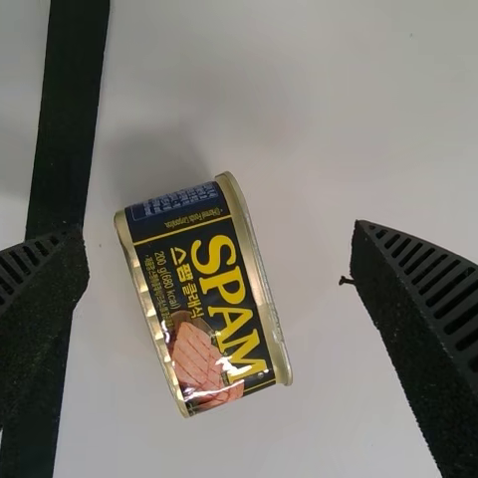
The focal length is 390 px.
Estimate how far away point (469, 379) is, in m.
0.06
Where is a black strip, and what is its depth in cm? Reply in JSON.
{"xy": [78, 24], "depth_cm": 17.1}
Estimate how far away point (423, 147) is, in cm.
23.1
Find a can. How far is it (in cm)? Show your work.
Location: (188, 239)
Edges: (173, 192), (241, 397)
Size in the image = √((241 - 173)² + (397 - 192)²) = 216 px
Actual size ≈ 7.4 cm
Distance = focal length × actual size / size in the image = 390 × 7.4 / 216 = 13.4 cm
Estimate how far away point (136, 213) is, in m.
0.13
